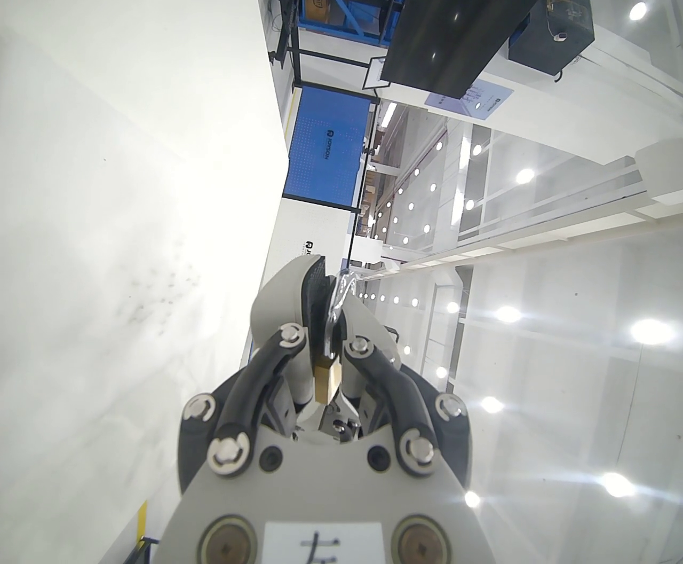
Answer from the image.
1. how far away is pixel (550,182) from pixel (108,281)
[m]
5.511 metres
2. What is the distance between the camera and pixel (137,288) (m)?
0.189 metres
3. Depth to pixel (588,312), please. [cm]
354.7 centimetres
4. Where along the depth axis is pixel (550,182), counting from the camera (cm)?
392.8 centimetres
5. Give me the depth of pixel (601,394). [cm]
323.0 centimetres
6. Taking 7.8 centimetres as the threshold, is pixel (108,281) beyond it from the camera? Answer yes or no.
Yes
